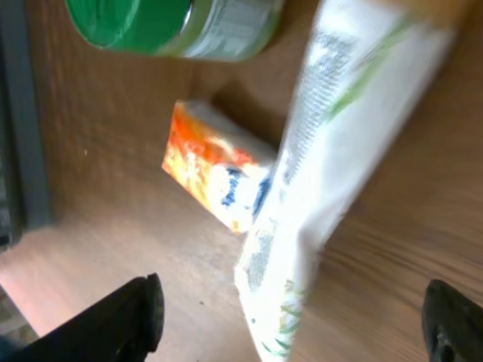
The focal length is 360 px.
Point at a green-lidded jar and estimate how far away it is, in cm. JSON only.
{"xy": [200, 15], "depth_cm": 14.7}
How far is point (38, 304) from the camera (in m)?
0.545
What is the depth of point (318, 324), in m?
0.213
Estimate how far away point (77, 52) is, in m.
0.336
